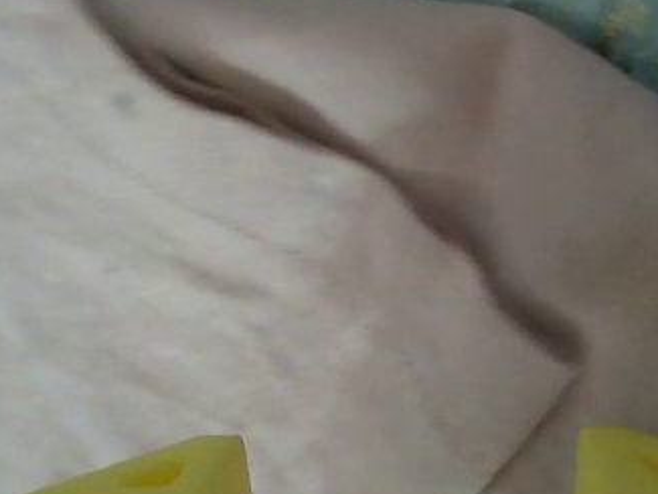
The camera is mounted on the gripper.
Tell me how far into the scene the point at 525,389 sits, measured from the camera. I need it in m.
About 0.12 metres
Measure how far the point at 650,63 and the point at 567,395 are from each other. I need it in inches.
About 2 inches
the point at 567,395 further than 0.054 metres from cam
Yes
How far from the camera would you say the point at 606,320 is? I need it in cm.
About 11 centimetres
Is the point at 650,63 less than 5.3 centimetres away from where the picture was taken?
No
